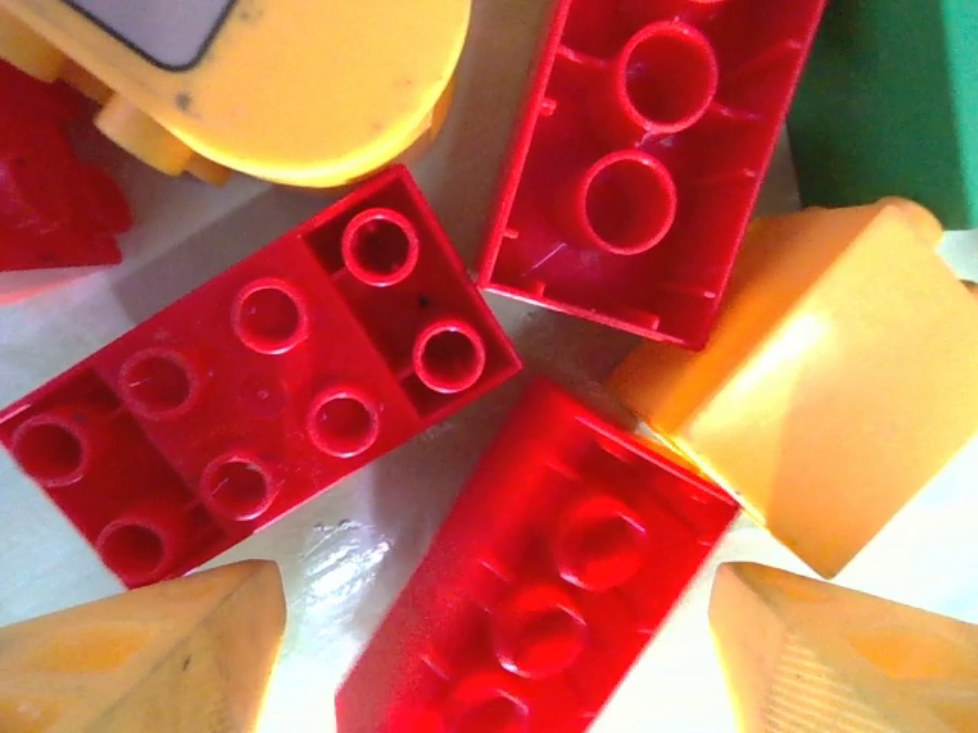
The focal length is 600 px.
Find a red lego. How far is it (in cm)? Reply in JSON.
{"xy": [575, 535], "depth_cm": 8.2}
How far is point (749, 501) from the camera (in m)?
0.077
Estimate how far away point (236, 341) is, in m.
0.076
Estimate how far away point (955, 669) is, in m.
0.061
